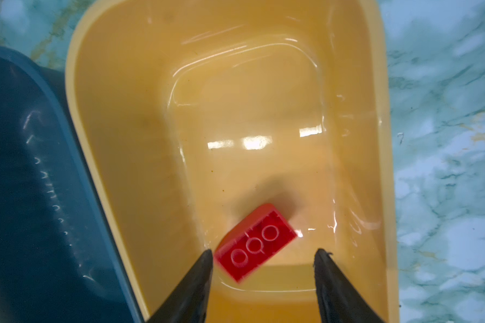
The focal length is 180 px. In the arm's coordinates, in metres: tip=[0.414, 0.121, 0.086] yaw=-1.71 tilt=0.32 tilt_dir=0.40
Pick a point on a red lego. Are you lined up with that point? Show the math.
Red lego: at (255, 241)
Where the gripper would land: (269, 214)
Offset right in the picture ≈ -0.010 m
Offset up in the picture ≈ -0.018 m
Picture right, in the arm's axes = (cos(yaw), sin(yaw)) = (cos(-1.71), sin(-1.71)) = (-0.139, -0.990)
Picture up, in the arm's axes = (-sin(yaw), cos(yaw)) = (0.990, -0.139)
Move = offset right × picture right + offset up × picture up = -0.010 × (-0.139, -0.990) + (-0.018) × (0.990, -0.139) = (-0.016, 0.012) m
Target = tip + move = (0.414, 0.121) + (-0.016, 0.012) = (0.398, 0.133) m
Distance to move = √((-0.016)² + 0.012²) = 0.02000 m
Lined up (within 0.02 m)? 0.02000 ≥ 0.02, so no
